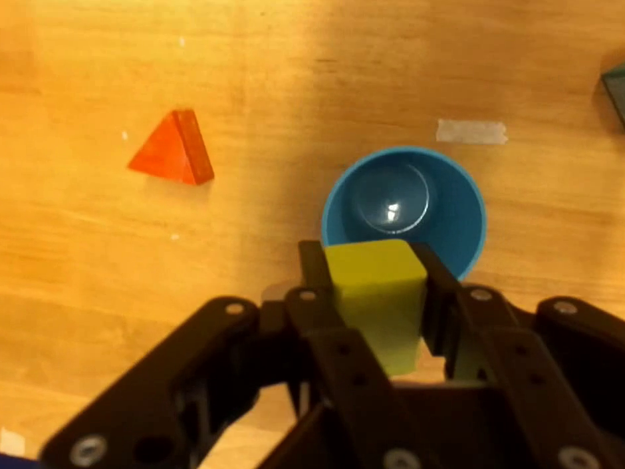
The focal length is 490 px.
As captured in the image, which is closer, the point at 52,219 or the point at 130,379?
the point at 130,379

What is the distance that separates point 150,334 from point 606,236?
12.93 inches

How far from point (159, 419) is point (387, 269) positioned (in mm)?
85

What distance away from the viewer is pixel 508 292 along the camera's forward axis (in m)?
0.340

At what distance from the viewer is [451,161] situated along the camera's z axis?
0.777 ft

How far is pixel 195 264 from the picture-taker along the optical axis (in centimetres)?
35.9

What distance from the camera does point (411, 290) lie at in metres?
0.146

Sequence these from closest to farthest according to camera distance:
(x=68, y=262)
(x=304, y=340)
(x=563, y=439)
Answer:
(x=563, y=439)
(x=304, y=340)
(x=68, y=262)

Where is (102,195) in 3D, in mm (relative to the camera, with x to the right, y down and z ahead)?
(-156, -29, 354)

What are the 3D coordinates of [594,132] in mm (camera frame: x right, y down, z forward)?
(171, -62, 308)

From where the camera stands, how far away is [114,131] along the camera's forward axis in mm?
341

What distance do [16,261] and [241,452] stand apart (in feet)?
0.793

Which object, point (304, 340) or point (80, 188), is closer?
point (304, 340)

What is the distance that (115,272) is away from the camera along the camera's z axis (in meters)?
0.368

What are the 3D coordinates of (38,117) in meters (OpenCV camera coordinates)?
(-0.200, -0.086, 0.345)

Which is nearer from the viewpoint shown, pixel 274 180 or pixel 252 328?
pixel 252 328

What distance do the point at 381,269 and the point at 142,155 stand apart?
21.5cm

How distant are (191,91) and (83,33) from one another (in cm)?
8.5

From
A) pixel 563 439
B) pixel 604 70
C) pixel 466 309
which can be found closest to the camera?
pixel 563 439

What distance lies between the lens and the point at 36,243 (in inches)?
14.57

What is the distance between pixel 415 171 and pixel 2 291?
338 mm

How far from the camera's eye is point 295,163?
13.09 inches

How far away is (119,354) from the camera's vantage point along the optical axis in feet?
1.266
